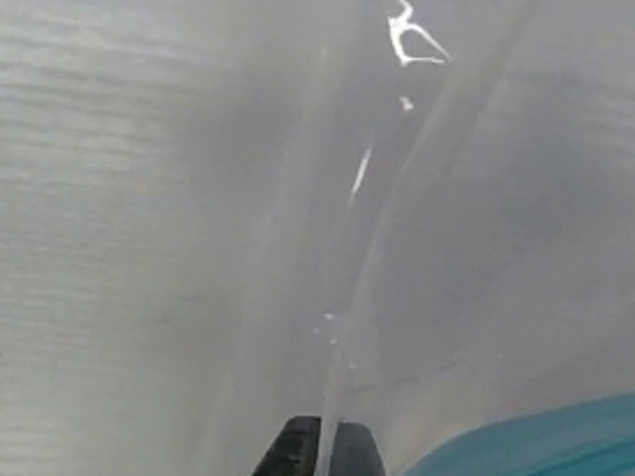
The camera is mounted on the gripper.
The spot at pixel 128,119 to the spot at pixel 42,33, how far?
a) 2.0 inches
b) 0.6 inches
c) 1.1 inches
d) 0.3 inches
c
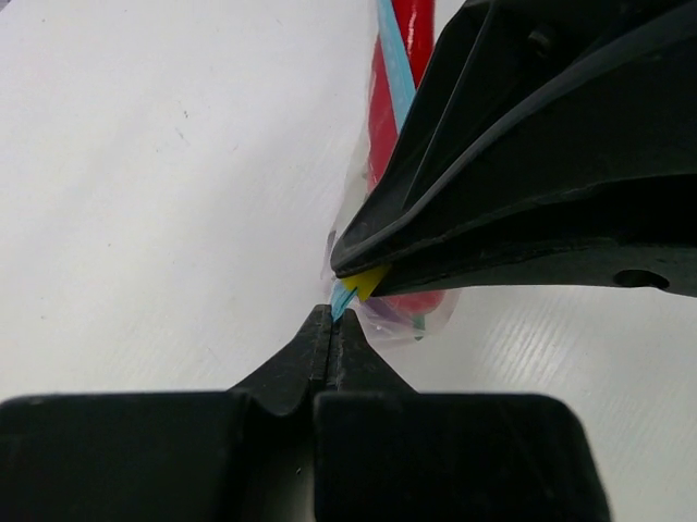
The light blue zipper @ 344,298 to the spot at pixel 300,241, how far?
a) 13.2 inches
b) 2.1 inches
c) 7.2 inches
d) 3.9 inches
c
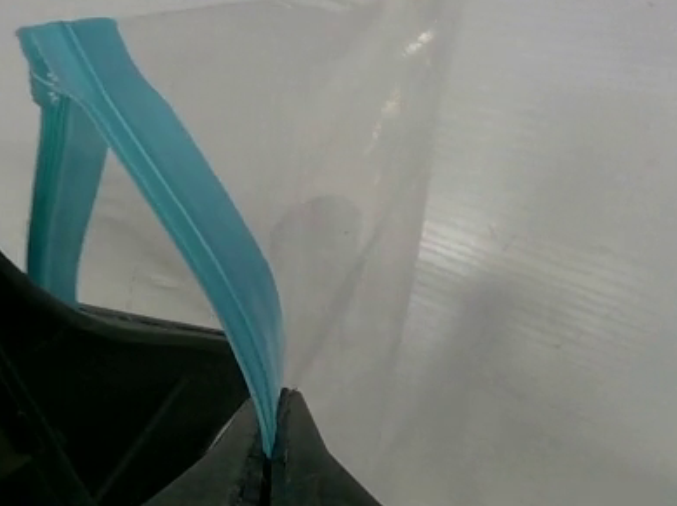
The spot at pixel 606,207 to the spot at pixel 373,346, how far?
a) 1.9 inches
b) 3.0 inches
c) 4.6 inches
c
